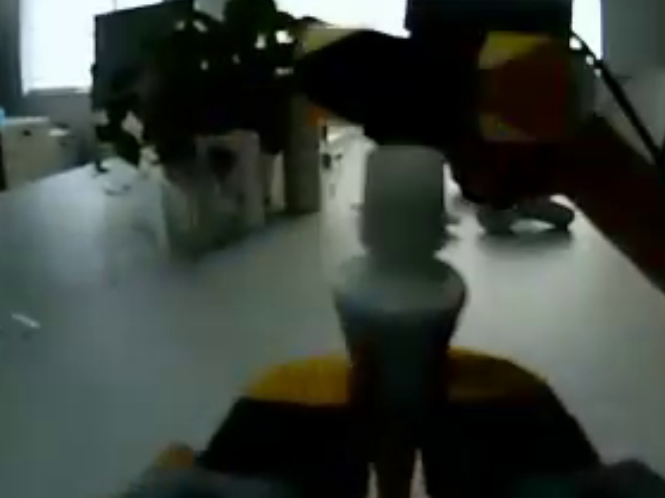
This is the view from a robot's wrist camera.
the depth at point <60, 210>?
The camera sees point <60, 210> at a depth of 798mm.
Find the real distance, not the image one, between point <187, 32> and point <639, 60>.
The segment joining point <187, 32> and point <639, 60> has a length of 1961mm.
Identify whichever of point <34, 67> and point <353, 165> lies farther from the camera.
Measured from the camera, the farther of point <34, 67> and point <353, 165> is point <34, 67>.
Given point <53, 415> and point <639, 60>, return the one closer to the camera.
Between point <53, 415> and point <639, 60>, the lens is nearest to point <53, 415>.
